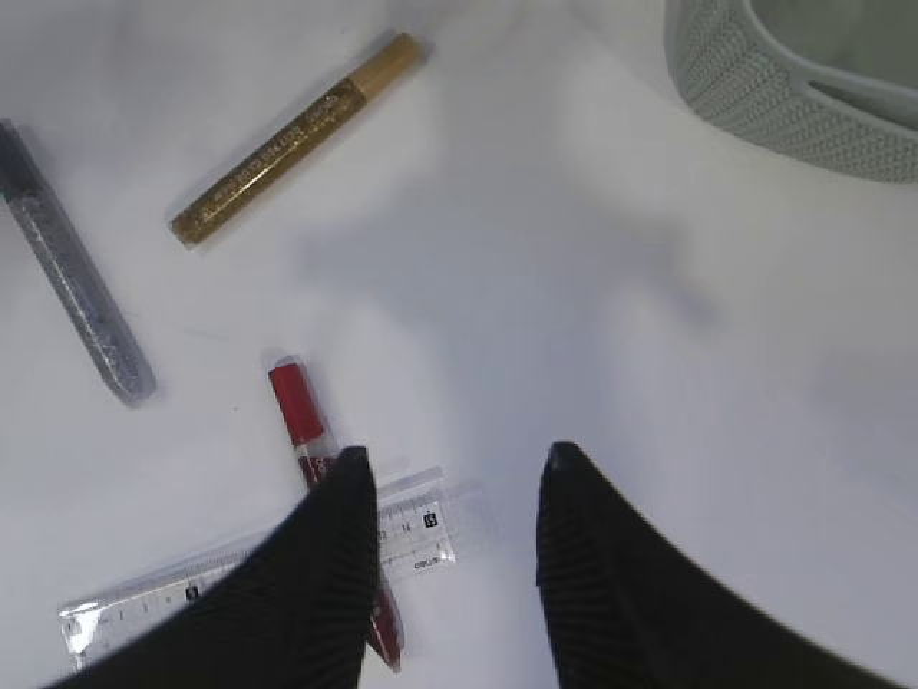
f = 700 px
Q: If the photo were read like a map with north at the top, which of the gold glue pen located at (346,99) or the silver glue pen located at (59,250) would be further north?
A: the gold glue pen
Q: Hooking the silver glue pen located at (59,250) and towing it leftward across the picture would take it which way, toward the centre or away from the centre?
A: away from the centre
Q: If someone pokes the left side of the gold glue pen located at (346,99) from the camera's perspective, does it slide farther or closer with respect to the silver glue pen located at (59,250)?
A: farther
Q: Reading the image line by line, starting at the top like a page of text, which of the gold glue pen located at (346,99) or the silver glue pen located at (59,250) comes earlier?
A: the gold glue pen
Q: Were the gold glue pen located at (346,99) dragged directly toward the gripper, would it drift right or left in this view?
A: right
